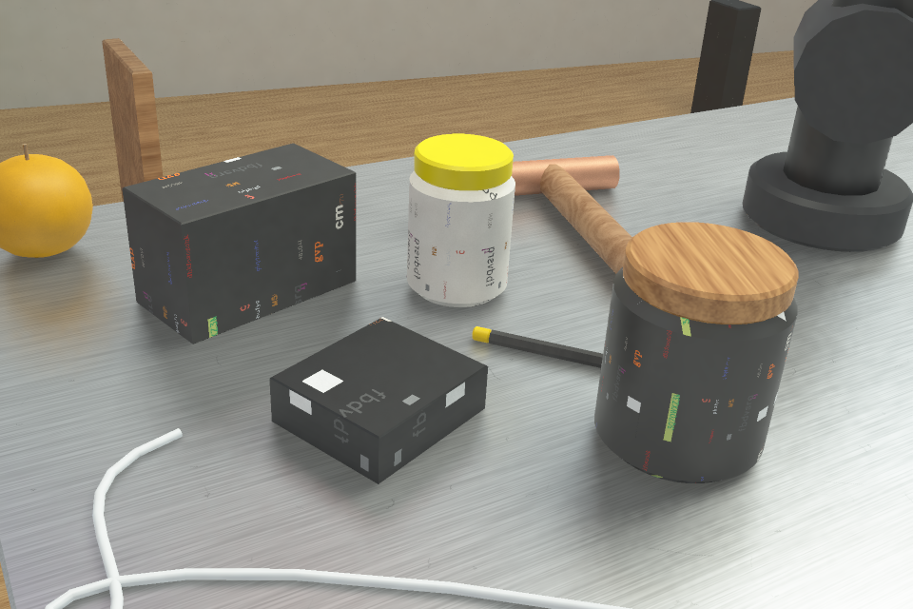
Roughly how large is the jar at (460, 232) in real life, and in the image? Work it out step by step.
True size ≈ 10.6 cm
Edge pixels: (458, 307), (463, 134)
Size in the image = √((463 - 458)² + (307 - 134)²) = 173 px
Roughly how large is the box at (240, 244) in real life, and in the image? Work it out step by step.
True size ≈ 13.7 cm
Edge pixels: (133, 272), (356, 214)
Size in the image = √((356 - 133)² + (272 - 214)²) = 230 px
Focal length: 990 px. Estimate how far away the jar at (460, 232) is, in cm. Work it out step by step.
Distance = focal length × true size / size in the image = 990 × 10.6 / 173 = 60.7 cm
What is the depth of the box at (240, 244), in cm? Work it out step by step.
Distance = focal length × true size / size in the image = 990 × 13.7 / 230 = 59.0 cm
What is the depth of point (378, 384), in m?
0.490
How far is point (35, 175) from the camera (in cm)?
61.6
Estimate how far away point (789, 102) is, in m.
1.029
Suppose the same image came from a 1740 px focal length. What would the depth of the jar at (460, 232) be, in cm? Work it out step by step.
Distance = focal length × true size / size in the image = 1740 × 10.6 / 173 = 106.6 cm
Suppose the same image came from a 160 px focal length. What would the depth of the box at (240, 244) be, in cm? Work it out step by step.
Distance = focal length × true size / size in the image = 160 × 13.7 / 230 = 9.5 cm
